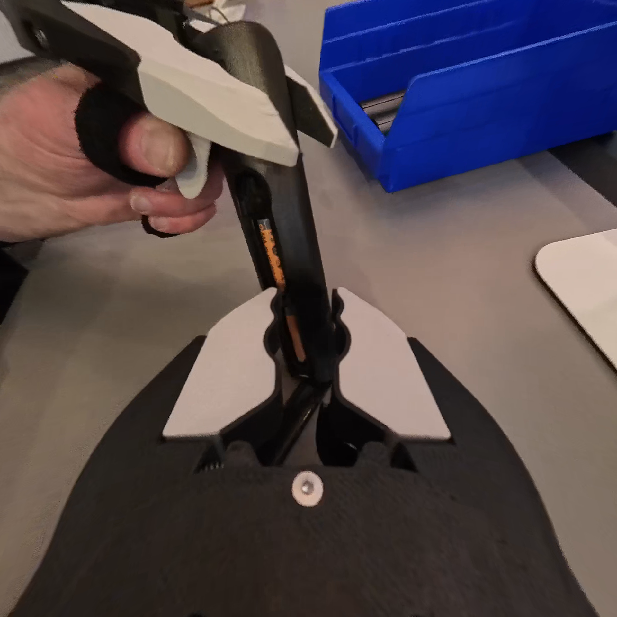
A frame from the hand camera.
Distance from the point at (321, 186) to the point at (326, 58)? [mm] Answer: 172
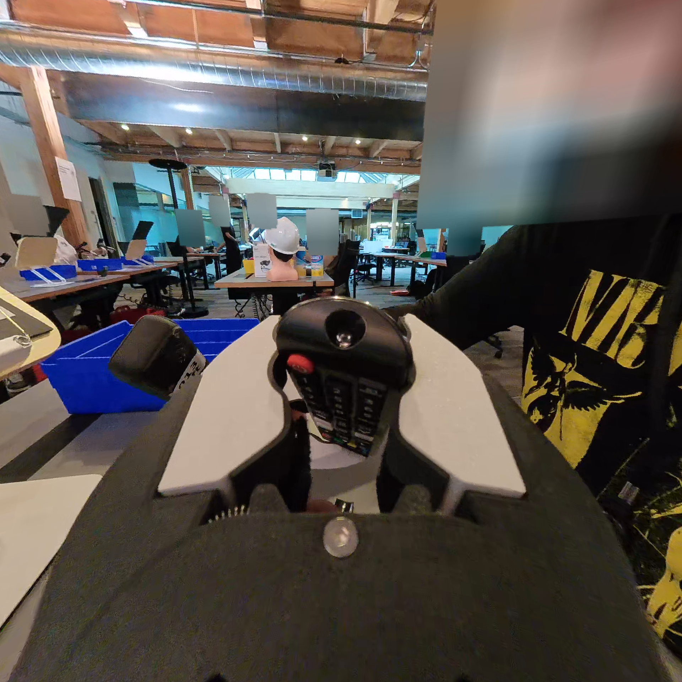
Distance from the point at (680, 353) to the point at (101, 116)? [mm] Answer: 5285
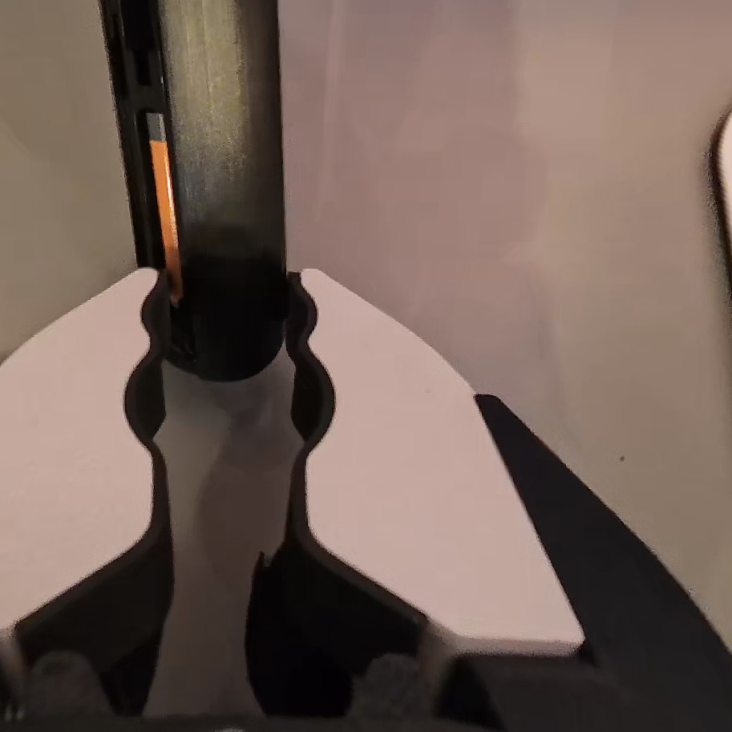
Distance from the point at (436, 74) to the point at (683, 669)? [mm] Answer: 160
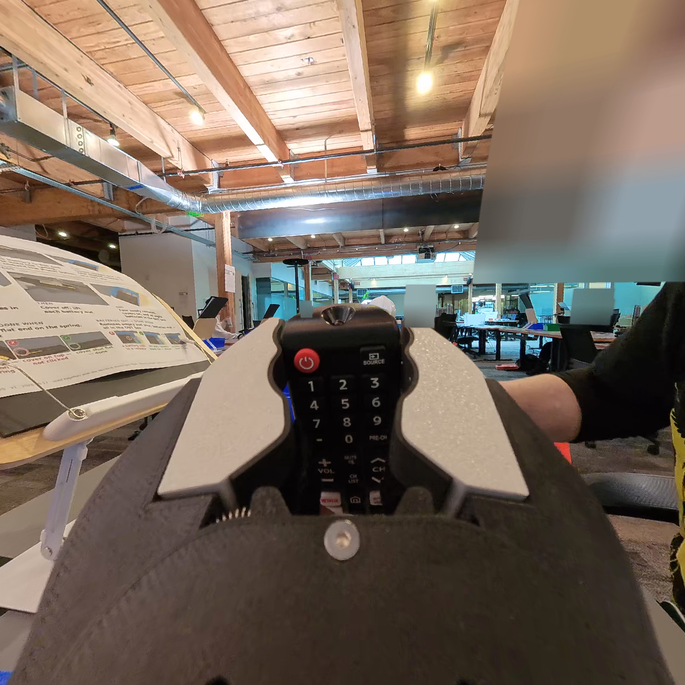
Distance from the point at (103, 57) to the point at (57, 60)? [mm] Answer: 428
